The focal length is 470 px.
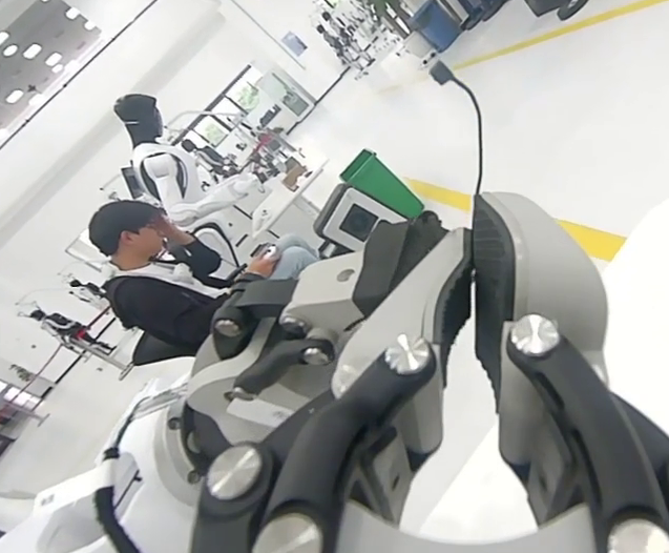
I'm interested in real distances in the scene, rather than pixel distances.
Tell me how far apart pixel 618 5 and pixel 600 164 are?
4.873 ft

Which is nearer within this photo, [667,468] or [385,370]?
[667,468]

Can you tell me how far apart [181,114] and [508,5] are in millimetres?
4431

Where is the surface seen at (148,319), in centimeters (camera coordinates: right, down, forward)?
(-66.0, 14.4, 210.7)

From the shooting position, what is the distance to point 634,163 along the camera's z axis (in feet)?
4.821

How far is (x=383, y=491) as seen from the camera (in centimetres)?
8.5

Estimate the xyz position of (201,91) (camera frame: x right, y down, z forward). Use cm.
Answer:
(-167.1, -250.5, 676.8)

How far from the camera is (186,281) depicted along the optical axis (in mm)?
2171

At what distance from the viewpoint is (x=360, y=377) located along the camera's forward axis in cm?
8.7

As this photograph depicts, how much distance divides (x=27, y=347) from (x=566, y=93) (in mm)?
6866

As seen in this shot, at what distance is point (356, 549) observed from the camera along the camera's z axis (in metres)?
0.065

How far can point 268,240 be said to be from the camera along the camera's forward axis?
2.591 meters

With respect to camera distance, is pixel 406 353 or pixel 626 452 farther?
pixel 406 353

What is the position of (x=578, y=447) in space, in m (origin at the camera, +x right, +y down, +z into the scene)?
(0.037, 0.026, 0.067)

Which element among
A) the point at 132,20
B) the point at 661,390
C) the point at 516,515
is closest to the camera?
the point at 661,390

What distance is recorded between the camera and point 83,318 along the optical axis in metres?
6.816

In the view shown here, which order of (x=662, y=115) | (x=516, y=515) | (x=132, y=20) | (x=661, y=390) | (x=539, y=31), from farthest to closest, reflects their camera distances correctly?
(x=132, y=20) > (x=539, y=31) > (x=662, y=115) > (x=516, y=515) > (x=661, y=390)

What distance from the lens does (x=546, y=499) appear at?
8.1 centimetres

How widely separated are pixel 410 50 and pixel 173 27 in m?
3.219

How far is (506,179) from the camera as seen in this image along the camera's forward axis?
2186mm

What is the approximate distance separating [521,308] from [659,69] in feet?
7.377

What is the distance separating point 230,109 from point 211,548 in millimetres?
7071
